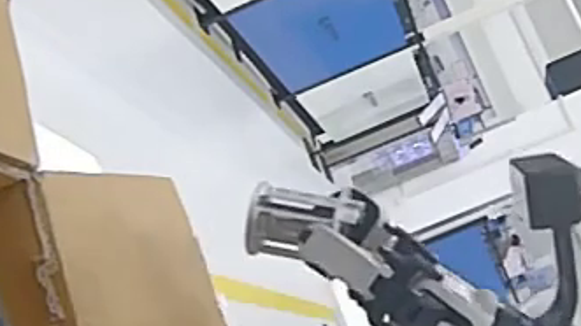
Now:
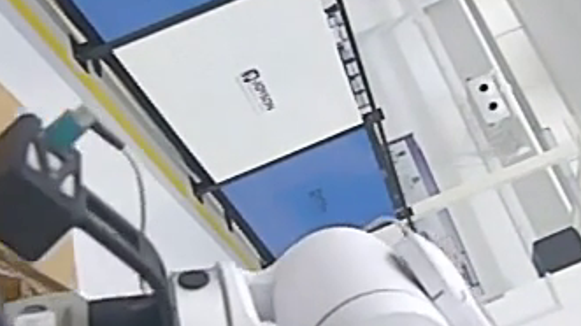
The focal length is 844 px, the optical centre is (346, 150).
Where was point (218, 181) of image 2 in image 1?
[224, 11]
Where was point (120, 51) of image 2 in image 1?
out of view
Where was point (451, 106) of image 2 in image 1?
out of view
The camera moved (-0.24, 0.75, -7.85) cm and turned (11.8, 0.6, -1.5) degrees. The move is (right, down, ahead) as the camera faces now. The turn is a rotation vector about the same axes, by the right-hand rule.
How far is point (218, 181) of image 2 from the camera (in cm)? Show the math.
Match in image 1: (224, 11)
Lens distortion: small
Corrected for the turn = (224, 11) rotated by (-11.8, -0.6, 1.5) degrees = (218, 183)
Disparity in y = 183 - 181 = 2 px, too small to triangulate
Depth ≈ 444.4 cm
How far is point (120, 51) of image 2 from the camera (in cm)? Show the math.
Match in image 1: out of view, so can't triangulate
Depth ≈ 350.7 cm
